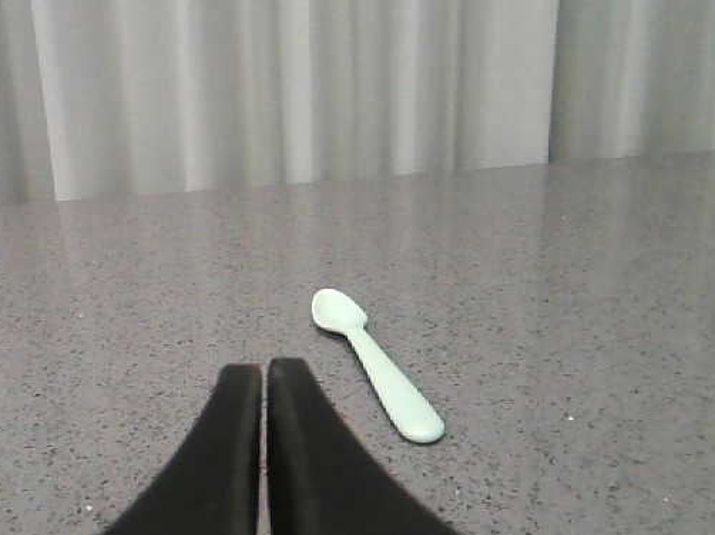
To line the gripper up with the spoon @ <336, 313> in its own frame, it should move 5.2 centimetres to the right and 13.7 centimetres down.
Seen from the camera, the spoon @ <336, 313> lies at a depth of 43.5 centimetres.
